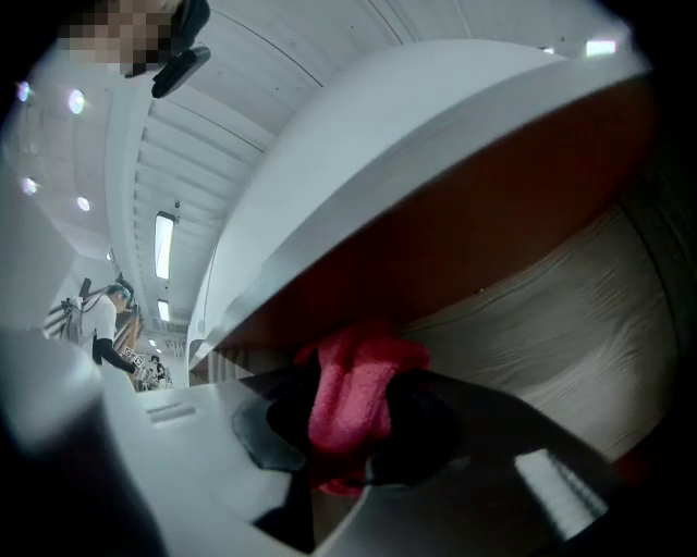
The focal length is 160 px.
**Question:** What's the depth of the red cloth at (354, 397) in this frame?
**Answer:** About 0.074 m

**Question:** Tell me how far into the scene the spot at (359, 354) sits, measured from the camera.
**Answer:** About 0.083 m

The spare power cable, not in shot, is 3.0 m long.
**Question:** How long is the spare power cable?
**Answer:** 3.0 m

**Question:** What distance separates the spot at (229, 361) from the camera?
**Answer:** About 0.069 m

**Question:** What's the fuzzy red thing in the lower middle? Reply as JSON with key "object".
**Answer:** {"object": "cloth"}

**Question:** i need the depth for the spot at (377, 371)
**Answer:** About 0.079 m

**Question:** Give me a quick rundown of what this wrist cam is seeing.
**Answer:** A dark gripper is holding a bunched-up fuzzy piece of material near a large white-edged object with a brown face. Behind it is a bright indoor space with a ribbed white wall or ceiling and several lights. A person in a light top with dark sleeves is off to the left, with more equipment beyond.

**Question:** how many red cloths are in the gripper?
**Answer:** just one

